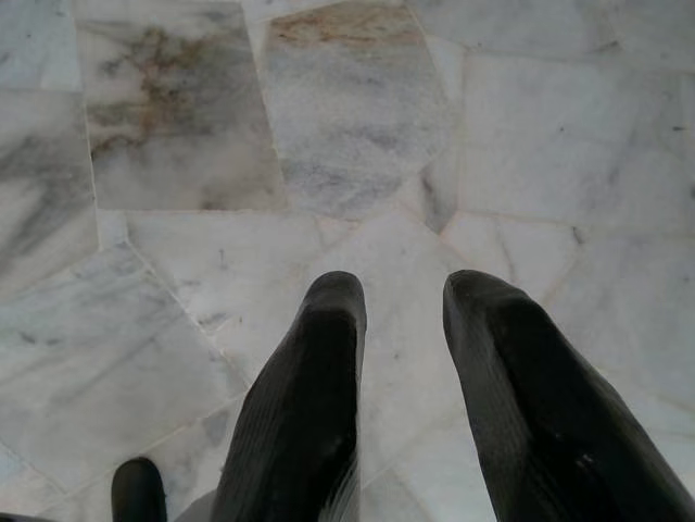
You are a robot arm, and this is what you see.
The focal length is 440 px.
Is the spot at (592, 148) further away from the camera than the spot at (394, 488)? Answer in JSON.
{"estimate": true}
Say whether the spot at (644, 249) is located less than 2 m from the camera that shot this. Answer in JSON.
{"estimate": true}
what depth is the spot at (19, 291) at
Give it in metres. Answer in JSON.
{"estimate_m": 0.726}
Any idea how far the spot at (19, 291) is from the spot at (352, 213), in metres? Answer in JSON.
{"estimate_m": 0.571}
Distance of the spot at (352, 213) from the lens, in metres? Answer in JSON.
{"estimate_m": 0.755}
